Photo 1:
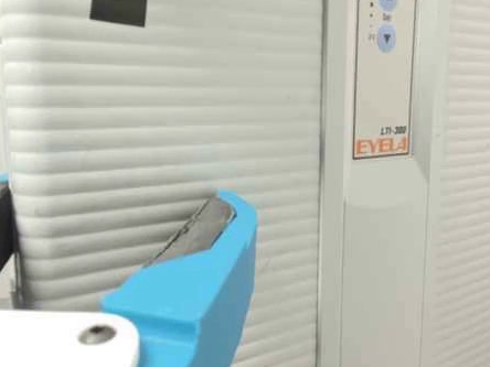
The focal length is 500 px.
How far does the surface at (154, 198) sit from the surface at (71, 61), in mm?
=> Roughly 35 mm
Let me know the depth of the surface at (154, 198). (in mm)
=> Roughly 118 mm
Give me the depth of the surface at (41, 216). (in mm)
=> Roughly 105 mm
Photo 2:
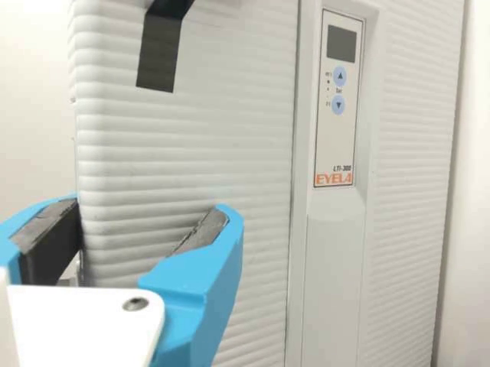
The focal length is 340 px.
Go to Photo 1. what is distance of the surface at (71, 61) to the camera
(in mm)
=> Roughly 103 mm
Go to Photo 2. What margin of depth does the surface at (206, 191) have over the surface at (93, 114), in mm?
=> Roughly 22 mm
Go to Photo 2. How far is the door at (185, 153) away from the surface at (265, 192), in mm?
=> Roughly 38 mm
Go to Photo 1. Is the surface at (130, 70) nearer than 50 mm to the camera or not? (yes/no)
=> No
